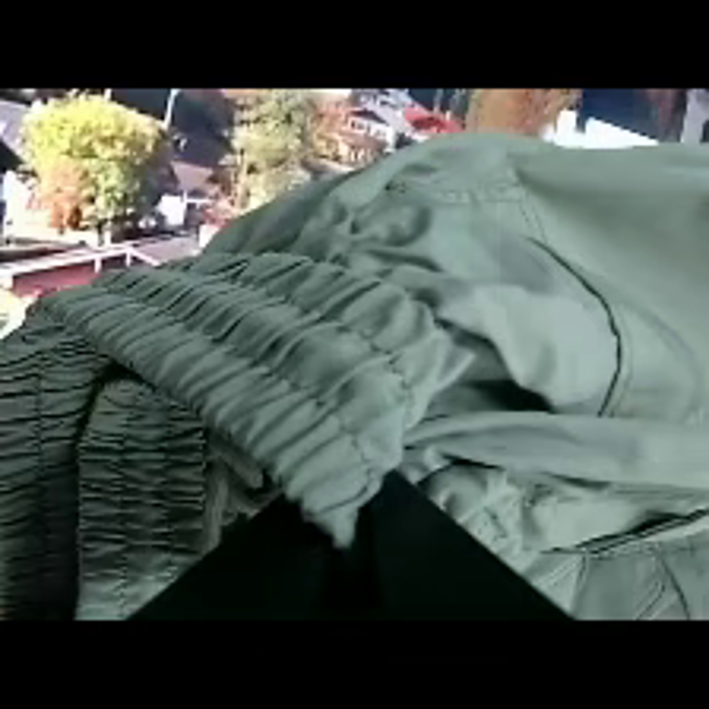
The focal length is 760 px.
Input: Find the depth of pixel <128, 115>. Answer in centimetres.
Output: 27.7 cm.
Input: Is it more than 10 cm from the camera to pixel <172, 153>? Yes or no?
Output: Yes.
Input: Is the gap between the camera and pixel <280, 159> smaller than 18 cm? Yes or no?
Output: No.
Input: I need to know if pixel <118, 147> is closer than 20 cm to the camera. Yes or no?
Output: No.
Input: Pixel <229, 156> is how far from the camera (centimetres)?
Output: 29.9 cm.
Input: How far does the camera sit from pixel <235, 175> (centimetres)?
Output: 30.1 cm.
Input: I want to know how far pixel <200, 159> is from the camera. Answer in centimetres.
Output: 29.3 cm.
